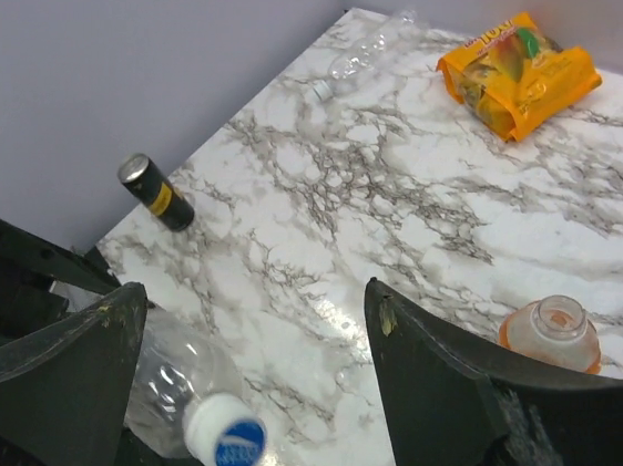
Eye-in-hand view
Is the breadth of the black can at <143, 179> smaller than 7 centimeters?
yes
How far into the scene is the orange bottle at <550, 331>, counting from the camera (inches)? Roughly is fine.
11
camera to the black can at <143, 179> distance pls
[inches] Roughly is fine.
25
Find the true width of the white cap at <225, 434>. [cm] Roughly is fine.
4
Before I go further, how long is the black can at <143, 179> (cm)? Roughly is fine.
15
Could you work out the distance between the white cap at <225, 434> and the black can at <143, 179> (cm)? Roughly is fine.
51
